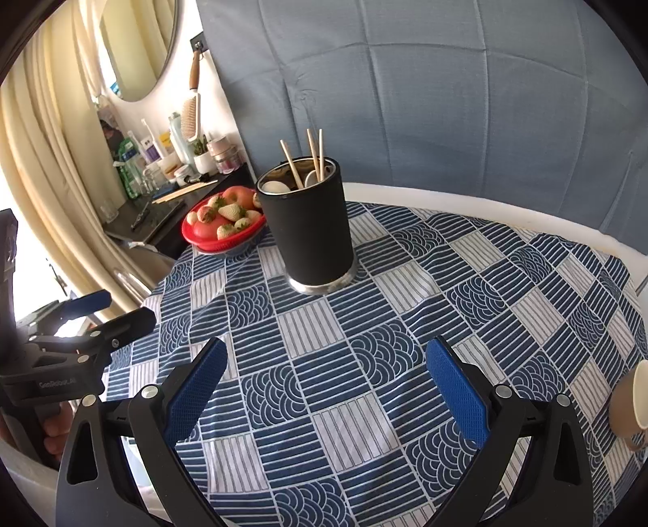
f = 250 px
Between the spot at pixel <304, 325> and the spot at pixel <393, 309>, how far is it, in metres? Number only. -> 0.119
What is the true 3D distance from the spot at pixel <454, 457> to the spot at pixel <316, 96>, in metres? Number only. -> 0.609
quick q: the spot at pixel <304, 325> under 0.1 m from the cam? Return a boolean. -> false
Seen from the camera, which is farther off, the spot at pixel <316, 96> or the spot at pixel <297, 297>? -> spot at pixel <316, 96>
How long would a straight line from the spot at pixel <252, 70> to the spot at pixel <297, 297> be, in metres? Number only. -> 0.502
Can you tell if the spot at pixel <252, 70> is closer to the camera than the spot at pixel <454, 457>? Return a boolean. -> false
